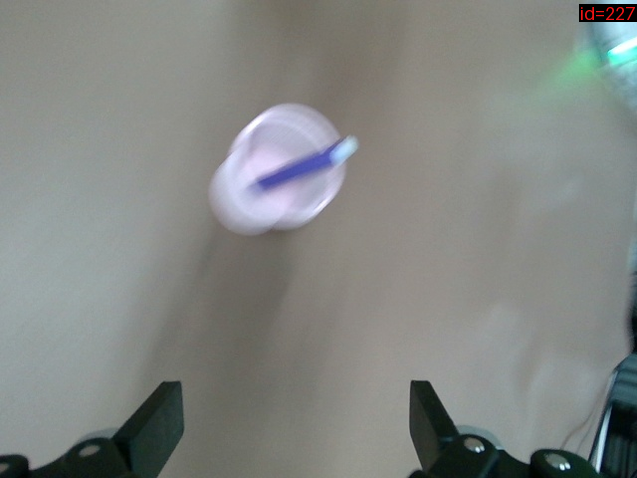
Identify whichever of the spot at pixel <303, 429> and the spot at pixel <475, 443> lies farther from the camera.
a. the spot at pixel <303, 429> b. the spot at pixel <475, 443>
a
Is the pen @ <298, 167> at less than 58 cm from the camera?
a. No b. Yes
b
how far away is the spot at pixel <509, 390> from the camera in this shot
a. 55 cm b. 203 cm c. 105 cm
a
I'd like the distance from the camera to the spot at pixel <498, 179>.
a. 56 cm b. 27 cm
a
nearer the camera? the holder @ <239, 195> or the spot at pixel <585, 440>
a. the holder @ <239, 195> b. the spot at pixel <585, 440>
a
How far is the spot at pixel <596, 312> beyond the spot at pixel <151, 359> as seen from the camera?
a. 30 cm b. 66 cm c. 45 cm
a
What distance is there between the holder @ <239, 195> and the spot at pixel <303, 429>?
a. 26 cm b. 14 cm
a
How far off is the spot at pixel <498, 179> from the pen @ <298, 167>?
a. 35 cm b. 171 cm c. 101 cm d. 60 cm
a
